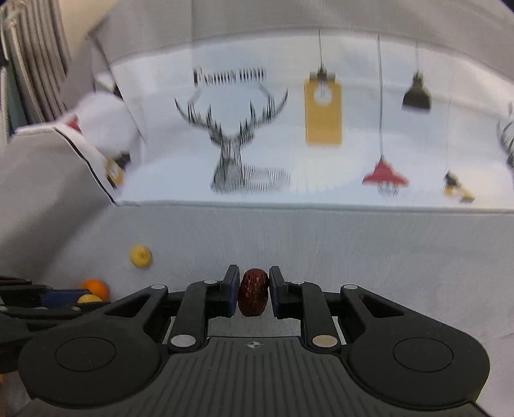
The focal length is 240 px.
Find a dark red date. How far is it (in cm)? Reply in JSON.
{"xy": [253, 293], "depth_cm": 12.2}
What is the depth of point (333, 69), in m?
0.32
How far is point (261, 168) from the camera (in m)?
0.39
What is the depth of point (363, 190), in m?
0.33
